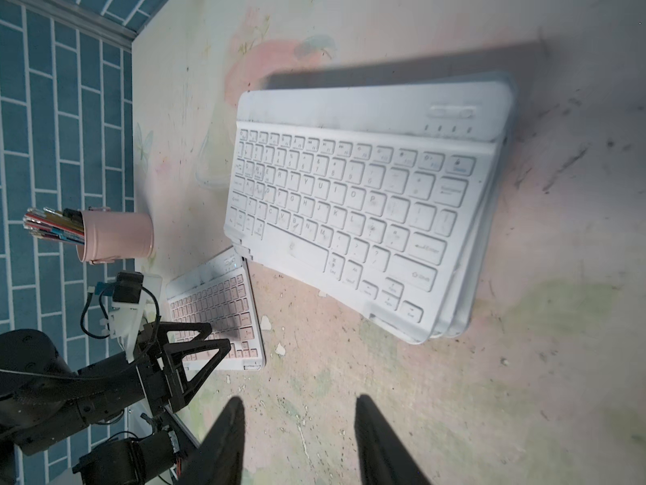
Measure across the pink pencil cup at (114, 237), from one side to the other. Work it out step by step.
Real size ~ 8.4 cm
Opposite edges: (113, 212), (116, 259)
Size in the image = sqrt((116 - 113)**2 + (259 - 212)**2) = 47 px
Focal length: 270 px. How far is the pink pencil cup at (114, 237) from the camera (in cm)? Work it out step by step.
Depth = focal length * real size / size in the image = 270 * 8.4 / 47 = 48.3 cm
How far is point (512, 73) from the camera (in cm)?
16.5
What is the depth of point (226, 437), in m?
0.074
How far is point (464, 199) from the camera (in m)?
0.159
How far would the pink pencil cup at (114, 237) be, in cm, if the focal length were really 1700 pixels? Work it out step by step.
Depth = focal length * real size / size in the image = 1700 * 8.4 / 47 = 303.8 cm
